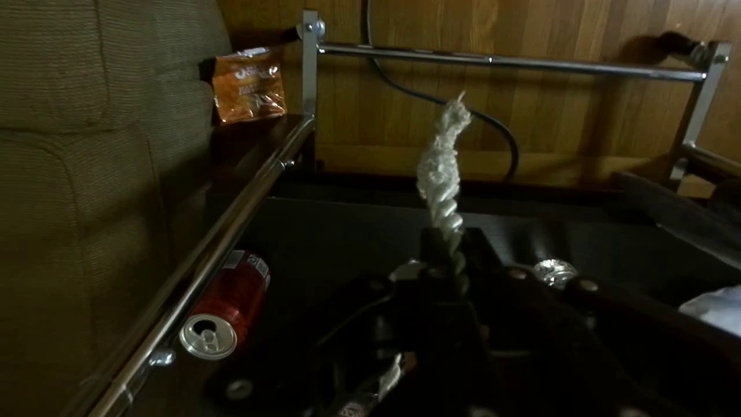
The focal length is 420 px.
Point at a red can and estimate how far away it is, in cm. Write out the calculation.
Position in the image: (215, 330)
Opposite edges: (199, 357), (261, 258)
Span in pixels = √((261 − 199)² + (357 − 258)²) = 117 px
Real span ≈ 12.1 cm
Depth = focal length × real span / span in pixels = 420 × 12.1 / 117 = 43.4 cm
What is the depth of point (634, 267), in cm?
50.4
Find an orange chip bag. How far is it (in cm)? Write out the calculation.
Position in the image: (248, 81)
Opposite edges: (213, 89), (281, 80)
Span in pixels = √((281 − 213)² + (89 − 80)²) = 69 px
Real span ≈ 13.0 cm
Depth = focal length × real span / span in pixels = 420 × 13.0 / 69 = 79.1 cm
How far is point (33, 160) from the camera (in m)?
0.449
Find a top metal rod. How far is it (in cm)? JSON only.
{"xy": [348, 50], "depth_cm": 77.6}
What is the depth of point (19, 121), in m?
0.437
